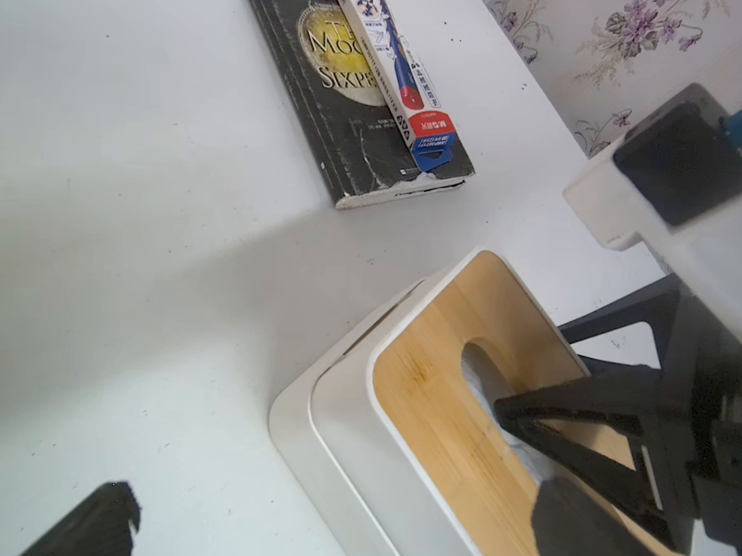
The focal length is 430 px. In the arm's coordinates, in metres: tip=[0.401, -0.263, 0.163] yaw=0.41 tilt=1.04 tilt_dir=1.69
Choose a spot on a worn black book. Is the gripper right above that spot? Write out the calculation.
Worn black book: at (329, 99)
Spot straight below the gripper: (206, 504)
Offset right in the image ≈ 0.055 m
Offset up in the image ≈ 0.272 m
Image right, in the arm's axes = (cos(yaw), sin(yaw)) = (cos(0.41), sin(0.41)) = (0.917, 0.399)
Image up, in the arm's axes = (-sin(yaw), cos(yaw)) = (-0.399, 0.917)
Move = offset right × image right + offset up × image up = 0.055 × (0.917, 0.399) + 0.272 × (-0.399, 0.917) = (-0.058, 0.271) m
Goal = tip + move = (0.401, -0.263) + (-0.058, 0.271) = (0.343, 0.008) m
Distance to move = √((-0.058)² + 0.271²) = 0.277 m
Lined up (within 0.02 m)? 0.277 ≥ 0.02, so no
